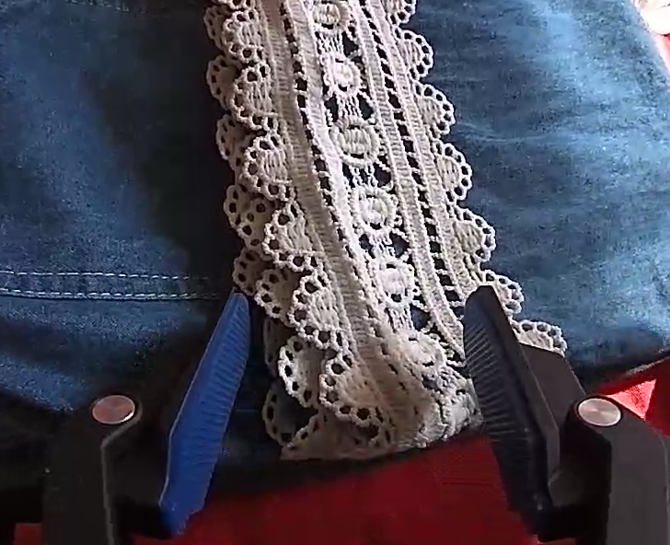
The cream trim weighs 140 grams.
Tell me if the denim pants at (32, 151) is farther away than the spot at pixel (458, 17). No
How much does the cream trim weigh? The cream trim weighs 140 grams.
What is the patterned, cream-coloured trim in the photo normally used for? Decorating clothes or other fabric items
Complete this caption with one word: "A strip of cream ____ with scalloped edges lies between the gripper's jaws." Lace
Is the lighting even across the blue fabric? No, some parts of the blue fabric are brightly lit while others are in dark shadow.
